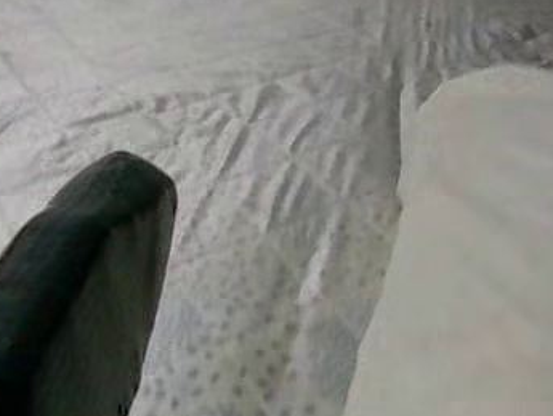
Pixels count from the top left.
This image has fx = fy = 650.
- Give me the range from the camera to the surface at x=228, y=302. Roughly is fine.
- About 55 cm.
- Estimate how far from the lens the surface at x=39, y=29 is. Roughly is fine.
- The depth is 104 cm.
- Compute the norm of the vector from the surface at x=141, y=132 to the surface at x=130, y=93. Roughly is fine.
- 10 cm or so.
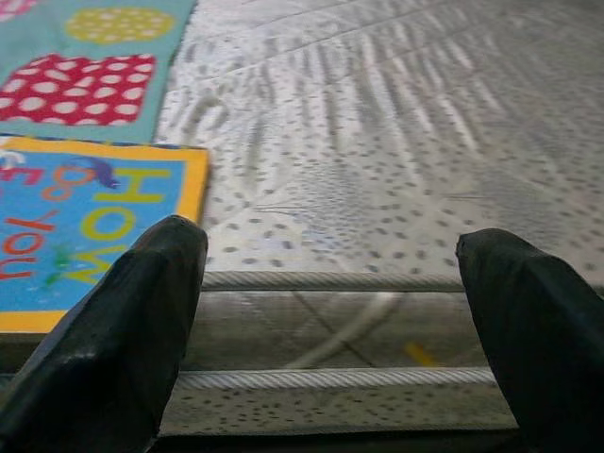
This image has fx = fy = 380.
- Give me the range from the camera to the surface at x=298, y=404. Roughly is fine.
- About 31 cm.
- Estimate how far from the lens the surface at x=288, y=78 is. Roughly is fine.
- The depth is 46 cm.
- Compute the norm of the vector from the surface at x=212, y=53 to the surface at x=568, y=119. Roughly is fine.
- 44 cm or so.
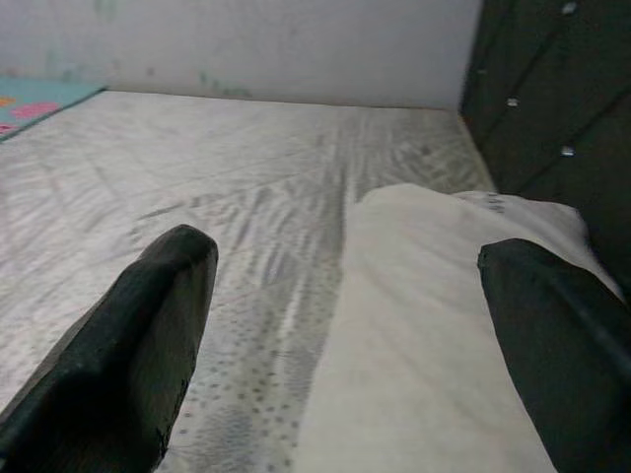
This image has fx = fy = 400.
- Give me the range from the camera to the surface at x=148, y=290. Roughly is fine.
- About 7 cm.
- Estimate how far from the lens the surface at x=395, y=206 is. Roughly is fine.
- The depth is 58 cm.
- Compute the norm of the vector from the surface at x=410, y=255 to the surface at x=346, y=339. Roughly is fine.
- 12 cm or so.
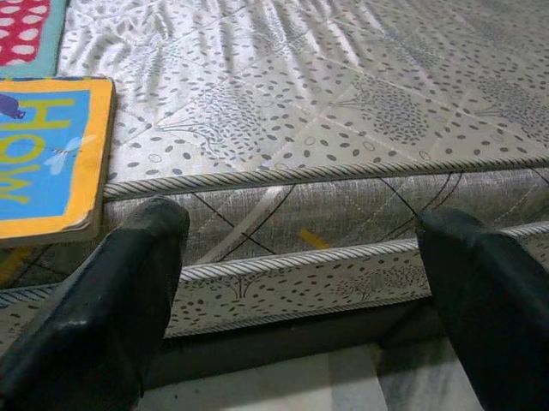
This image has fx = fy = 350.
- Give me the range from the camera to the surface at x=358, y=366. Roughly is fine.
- About 60 cm.
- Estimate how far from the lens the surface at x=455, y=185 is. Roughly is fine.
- The depth is 29 cm.
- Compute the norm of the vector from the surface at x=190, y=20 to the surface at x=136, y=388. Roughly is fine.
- 45 cm or so.
